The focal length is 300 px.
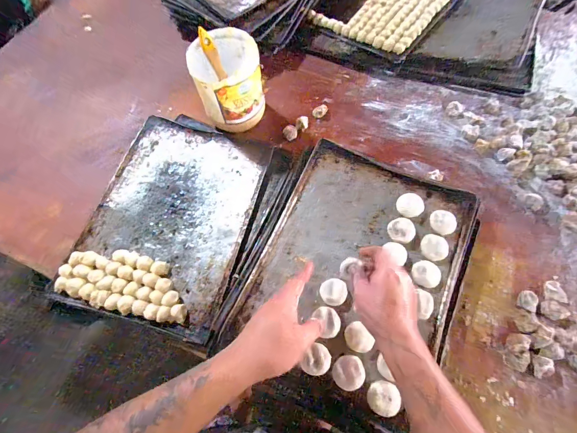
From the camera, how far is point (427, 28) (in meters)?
0.803

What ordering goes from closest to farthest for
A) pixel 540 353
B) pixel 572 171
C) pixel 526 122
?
1. pixel 540 353
2. pixel 572 171
3. pixel 526 122

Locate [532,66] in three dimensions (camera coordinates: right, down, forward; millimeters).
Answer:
(625, -384, 764)

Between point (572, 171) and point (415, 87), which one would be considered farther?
point (415, 87)

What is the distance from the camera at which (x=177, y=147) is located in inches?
28.07

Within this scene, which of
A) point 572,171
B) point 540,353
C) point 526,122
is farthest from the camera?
point 526,122

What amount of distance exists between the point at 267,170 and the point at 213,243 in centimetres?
20.2

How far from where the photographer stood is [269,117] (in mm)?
747

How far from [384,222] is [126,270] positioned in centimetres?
50.1

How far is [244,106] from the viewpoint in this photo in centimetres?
65.8

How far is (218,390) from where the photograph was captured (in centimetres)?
32.7

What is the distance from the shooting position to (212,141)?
72.3 centimetres

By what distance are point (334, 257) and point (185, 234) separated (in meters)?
0.318

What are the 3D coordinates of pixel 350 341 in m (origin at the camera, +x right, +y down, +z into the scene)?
(0.099, 0.201, 0.479)

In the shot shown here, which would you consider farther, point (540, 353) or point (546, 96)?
point (546, 96)

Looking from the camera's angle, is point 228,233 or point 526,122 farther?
point 526,122

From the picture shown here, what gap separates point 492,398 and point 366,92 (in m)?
0.695

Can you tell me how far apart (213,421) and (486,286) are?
1.723 feet

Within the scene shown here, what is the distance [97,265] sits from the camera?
1.898ft

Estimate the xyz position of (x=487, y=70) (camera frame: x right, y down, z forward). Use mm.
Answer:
(493, -360, 739)

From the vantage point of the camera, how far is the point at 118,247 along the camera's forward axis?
0.608 m

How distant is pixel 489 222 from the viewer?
0.621 m

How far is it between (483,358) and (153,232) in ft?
2.185
